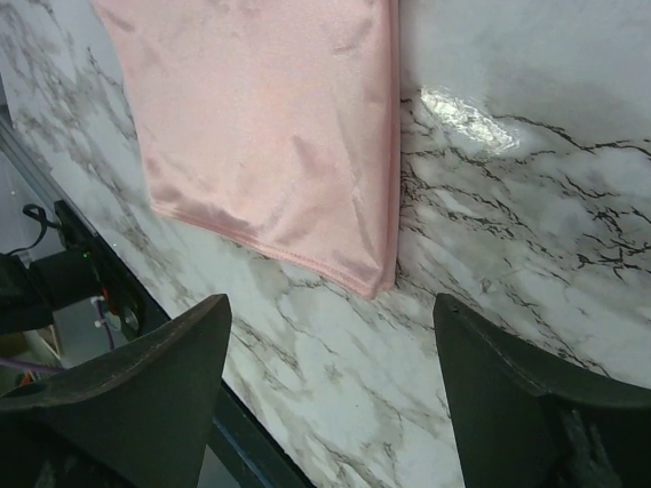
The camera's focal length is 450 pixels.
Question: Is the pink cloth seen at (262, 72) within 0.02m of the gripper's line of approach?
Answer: no

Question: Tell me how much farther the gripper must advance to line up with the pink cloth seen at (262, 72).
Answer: Estimated 14.3cm.

